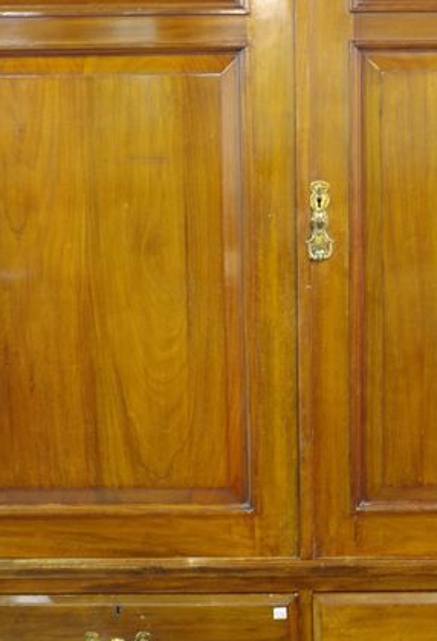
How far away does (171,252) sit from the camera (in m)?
1.59

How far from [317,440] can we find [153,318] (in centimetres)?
31

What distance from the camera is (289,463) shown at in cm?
160

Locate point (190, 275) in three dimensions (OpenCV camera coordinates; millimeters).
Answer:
(-42, -68, 1591)

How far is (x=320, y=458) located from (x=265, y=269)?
30cm

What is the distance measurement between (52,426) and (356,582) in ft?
1.75

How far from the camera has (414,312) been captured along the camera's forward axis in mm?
1565

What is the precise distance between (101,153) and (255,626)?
0.77 metres

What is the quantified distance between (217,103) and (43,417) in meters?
0.55

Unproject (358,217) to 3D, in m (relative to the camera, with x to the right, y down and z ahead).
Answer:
(0.21, -0.15, 1.55)

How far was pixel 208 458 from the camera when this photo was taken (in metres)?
1.62

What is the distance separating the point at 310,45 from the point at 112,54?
0.97ft

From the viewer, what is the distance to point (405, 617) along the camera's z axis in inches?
63.2

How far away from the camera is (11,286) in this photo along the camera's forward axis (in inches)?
63.7

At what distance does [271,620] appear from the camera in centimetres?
162

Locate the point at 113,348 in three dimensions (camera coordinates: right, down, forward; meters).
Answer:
(-0.16, 0.04, 1.61)

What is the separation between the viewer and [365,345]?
158 cm

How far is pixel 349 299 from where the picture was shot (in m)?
1.56
